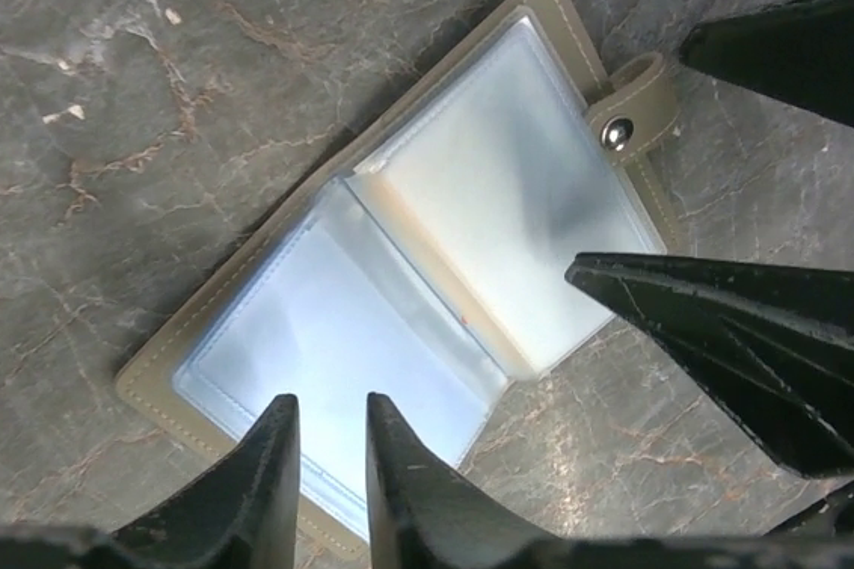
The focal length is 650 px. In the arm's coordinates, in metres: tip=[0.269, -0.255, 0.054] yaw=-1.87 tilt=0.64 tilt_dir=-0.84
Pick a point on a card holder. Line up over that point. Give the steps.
Card holder: at (393, 292)
Spot straight below the gripper: (294, 362)
Gap right in the picture ~ 0.033 m
Gap up in the picture ~ 0.013 m
Picture right, in the arm's axes = (cos(yaw), sin(yaw)) = (cos(-1.87), sin(-1.87)) = (-0.295, -0.956)
Picture up, in the arm's axes = (-sin(yaw), cos(yaw)) = (0.956, -0.295)
Move = gap right * picture right + gap up * picture up = 0.033 * (-0.295, -0.956) + 0.013 * (0.956, -0.295) = (0.003, -0.035) m
Target = tip + move = (0.269, -0.255) + (0.003, -0.035) = (0.272, -0.290) m
Length of the move = sqrt(0.003**2 + (-0.035)**2) = 0.035 m
Already lined up (within 0.02 m)? 0.035 >= 0.02, so no
